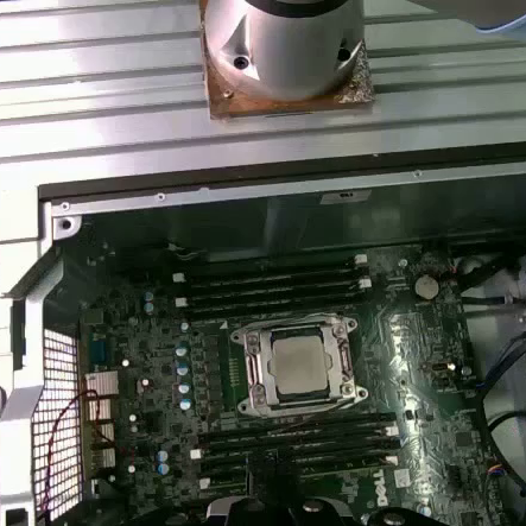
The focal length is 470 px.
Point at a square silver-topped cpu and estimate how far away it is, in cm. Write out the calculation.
Position in the image: (299, 367)
Opposite edges: (247, 372), (352, 358)
Apparent size = √((352 - 247)² + (372 - 358)²) = 106 px
Actual size ≈ 8.4 cm
Distance = focal length · actual size / apparent size = 470 · 8.4 / 106 = 37.2 cm
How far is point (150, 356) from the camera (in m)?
0.37
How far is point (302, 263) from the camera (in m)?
0.39
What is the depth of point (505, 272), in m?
0.41
